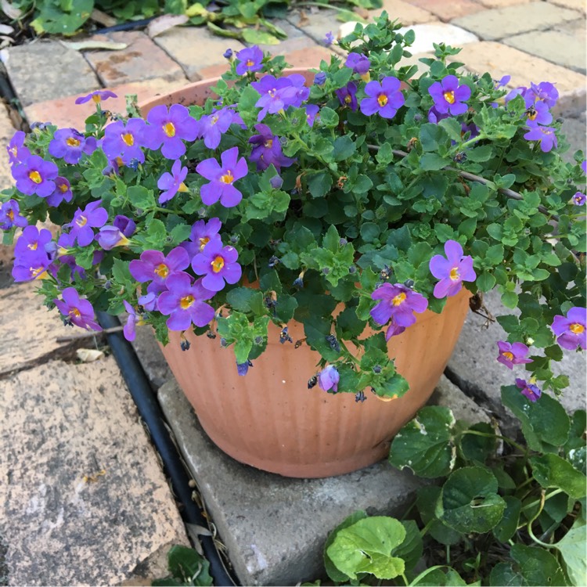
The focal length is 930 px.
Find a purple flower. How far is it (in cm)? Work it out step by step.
Location: (222, 178)
Opposite edges: (210, 205), (232, 147)
Apparent size = √((232 - 210)² + (205 - 147)²) = 62 px
Real size ≈ 2.7 cm
Distance from the camera = focal length · real size / apparent size = 930 · 2.7 / 62 = 40.5 cm
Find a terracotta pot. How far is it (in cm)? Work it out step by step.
Location: (285, 396)
Opposite edges: (172, 333), (397, 427)
Apparent size = √((397 - 172)² + (427 - 333)²) = 244 px
Real size ≈ 13.1 cm
Distance from the camera = focal length · real size / apparent size = 930 · 13.1 / 244 = 49.9 cm
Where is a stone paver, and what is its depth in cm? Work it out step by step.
Location: (82, 112)
Opposite edges: (27, 118), (187, 81)
Apparent size = √((187 - 27)² + (118 - 81)²) = 164 px
Real size ≈ 14.3 cm
Distance from the camera = focal length · real size / apparent size = 930 · 14.3 / 164 = 81.1 cm
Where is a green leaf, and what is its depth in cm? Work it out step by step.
Location: (369, 548)
Opposite edges: (329, 556), (402, 541)
Apparent size = √((402 - 329)² + (556 - 541)²) = 75 px
Real size ≈ 4.0 cm
Distance from the camera = focal length · real size / apparent size = 930 · 4.0 / 75 = 49.6 cm
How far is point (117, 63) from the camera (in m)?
0.908
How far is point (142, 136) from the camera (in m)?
0.420
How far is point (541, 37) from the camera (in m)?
1.007
